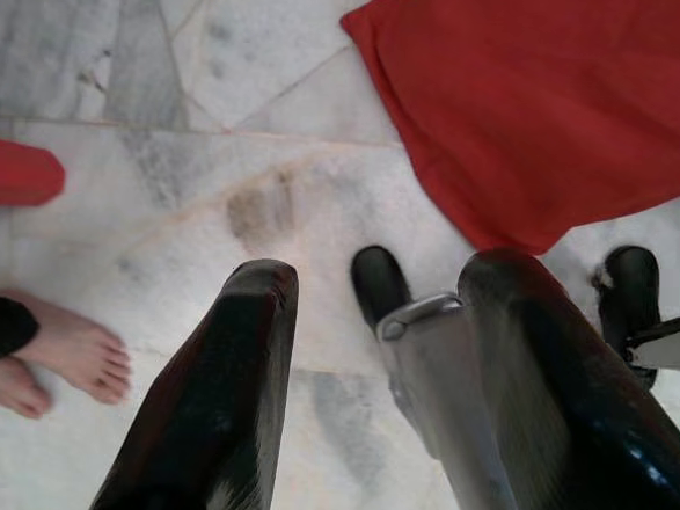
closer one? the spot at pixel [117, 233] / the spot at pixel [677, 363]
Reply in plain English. Of the spot at pixel [117, 233] and the spot at pixel [677, 363], the lower depth value goes to the spot at pixel [677, 363].
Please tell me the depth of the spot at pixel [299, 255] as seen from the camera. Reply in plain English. The spot at pixel [299, 255] is at a depth of 64.7 centimeters.
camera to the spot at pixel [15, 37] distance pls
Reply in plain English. Seen from the camera, the spot at pixel [15, 37] lies at a depth of 65.2 centimeters.
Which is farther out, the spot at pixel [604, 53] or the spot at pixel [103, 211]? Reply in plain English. Comparing how far the spot at pixel [604, 53] and the spot at pixel [103, 211] are from the camera, the farther is the spot at pixel [103, 211].
